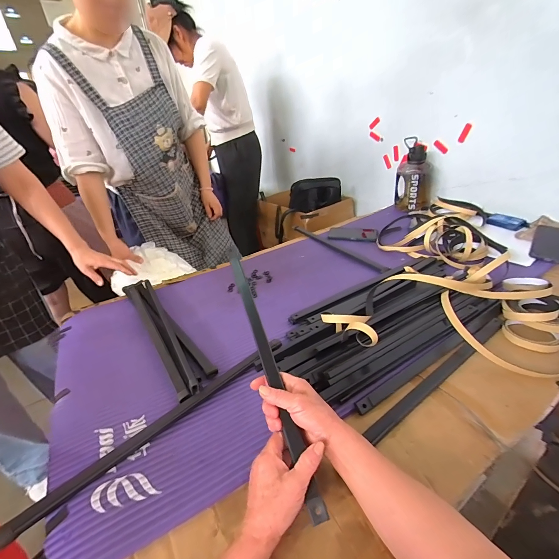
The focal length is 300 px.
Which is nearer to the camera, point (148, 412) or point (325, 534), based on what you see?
point (325, 534)

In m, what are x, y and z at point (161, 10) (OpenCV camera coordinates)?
(-0.584, -1.337, 1.473)

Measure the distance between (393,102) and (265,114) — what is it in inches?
43.77

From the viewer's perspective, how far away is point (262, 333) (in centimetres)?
46.2

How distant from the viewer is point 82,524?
34.5 centimetres

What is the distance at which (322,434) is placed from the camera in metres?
0.366

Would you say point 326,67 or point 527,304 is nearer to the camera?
point 527,304

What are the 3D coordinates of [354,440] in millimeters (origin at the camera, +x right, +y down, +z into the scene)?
(92, 196, 361)

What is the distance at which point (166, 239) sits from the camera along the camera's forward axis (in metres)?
1.135

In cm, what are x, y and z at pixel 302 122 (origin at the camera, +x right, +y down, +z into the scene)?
(14.2, -98.6, 186.0)

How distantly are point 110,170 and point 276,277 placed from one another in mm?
639

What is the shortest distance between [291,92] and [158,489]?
6.740ft

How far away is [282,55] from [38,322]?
187.3 cm

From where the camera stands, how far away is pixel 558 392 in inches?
18.74

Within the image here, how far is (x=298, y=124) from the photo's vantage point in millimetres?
1891

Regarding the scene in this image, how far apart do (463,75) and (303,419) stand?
3.780 ft

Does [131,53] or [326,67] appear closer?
[131,53]

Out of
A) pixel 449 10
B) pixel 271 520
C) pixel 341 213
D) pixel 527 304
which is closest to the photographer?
pixel 271 520

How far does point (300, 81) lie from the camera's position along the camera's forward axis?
68.53 inches

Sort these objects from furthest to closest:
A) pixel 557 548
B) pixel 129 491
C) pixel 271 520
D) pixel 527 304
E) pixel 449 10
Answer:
pixel 449 10, pixel 557 548, pixel 527 304, pixel 129 491, pixel 271 520

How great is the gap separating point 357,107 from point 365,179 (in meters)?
0.337

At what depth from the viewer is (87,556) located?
32.2cm

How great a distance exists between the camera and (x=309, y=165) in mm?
1935
